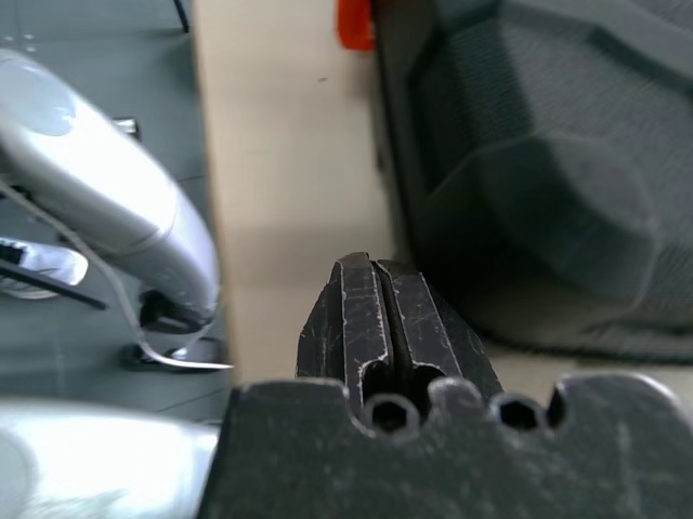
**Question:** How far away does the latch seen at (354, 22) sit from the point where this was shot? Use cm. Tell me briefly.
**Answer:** The depth of the latch seen at (354, 22) is 15 cm.

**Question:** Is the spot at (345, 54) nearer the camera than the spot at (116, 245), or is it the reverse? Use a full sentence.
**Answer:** Between the spot at (345, 54) and the spot at (116, 245), the one that comes first in depth is the spot at (345, 54).

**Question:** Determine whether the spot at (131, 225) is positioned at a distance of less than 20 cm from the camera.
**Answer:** no

